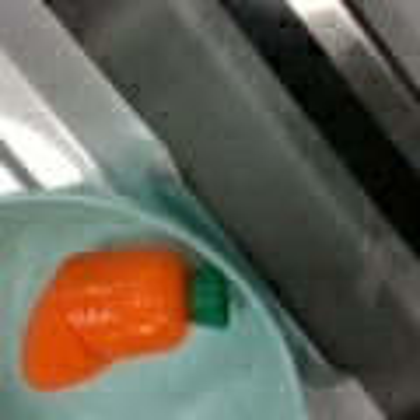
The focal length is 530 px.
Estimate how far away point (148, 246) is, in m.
0.17
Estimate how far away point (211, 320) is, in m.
0.16
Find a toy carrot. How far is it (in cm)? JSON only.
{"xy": [113, 309], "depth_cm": 15.8}
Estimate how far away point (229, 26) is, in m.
0.17
